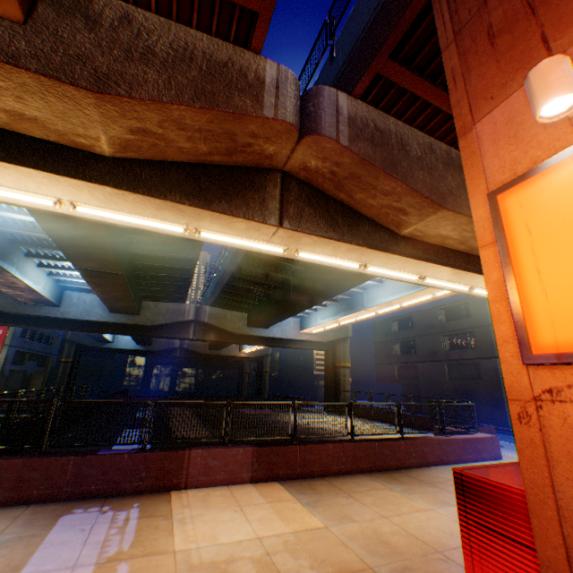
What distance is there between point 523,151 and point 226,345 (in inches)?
1687

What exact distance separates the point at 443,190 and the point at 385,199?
140 cm

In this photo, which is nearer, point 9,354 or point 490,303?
point 490,303

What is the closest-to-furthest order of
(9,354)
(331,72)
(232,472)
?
(331,72) < (232,472) < (9,354)

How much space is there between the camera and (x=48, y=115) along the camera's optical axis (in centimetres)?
464

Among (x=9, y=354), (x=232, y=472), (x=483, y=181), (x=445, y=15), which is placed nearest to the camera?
(x=483, y=181)

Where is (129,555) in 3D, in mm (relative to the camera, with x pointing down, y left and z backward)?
(4519, 2639, -4812)

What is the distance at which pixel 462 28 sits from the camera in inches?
148

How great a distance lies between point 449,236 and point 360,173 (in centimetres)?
343

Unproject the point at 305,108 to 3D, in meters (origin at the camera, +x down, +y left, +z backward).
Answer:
(-3.89, -0.42, -6.27)

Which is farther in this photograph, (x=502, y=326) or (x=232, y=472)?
(x=232, y=472)

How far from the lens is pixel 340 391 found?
29.0 metres

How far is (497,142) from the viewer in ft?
10.1

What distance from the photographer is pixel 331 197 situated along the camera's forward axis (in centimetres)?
736

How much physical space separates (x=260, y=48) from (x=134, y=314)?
22830 millimetres

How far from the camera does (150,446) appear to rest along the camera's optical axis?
12344 mm

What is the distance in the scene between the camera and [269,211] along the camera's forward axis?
654 cm

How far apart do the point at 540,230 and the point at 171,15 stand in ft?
23.3

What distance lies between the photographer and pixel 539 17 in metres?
2.86

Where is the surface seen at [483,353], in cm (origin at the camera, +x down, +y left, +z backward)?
(629, -1860, -2700)

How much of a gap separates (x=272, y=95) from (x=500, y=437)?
25.6 metres

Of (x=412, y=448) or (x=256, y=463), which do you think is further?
(x=412, y=448)

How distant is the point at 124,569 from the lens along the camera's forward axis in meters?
4.46
